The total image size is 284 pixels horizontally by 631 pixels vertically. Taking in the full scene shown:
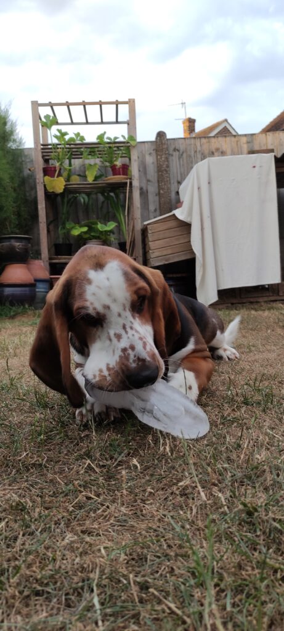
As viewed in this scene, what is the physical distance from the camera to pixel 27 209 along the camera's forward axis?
877cm

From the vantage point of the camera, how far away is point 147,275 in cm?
201

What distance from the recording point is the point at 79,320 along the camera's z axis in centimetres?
185

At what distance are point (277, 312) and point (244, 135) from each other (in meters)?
4.22

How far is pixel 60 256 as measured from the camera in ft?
26.7

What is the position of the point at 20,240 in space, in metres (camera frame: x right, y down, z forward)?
(-2.03, -1.25, 7.64)

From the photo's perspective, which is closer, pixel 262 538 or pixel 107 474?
pixel 262 538

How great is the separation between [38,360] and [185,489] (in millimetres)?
986

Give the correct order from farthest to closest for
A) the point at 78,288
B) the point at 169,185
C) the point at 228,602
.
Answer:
the point at 169,185, the point at 78,288, the point at 228,602

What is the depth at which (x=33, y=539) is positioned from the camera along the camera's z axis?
1153 mm

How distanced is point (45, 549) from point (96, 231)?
734 cm

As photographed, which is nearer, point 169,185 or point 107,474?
point 107,474

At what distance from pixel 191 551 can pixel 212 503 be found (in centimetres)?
23

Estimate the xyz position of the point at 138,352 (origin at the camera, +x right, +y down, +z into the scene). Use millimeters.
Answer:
(-11, 135, 1691)

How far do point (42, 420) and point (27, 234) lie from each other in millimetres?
7310

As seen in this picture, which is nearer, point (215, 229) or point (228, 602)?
point (228, 602)

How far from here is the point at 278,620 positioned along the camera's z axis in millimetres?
831

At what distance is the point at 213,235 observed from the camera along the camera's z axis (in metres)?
6.84

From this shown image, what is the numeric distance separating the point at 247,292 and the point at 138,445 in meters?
6.30

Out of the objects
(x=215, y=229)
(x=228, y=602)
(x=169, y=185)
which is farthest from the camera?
(x=169, y=185)

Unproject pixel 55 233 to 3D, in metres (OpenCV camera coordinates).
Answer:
(-1.67, -1.58, 8.84)

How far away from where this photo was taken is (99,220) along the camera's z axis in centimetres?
854

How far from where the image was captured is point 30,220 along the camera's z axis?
29.0 feet
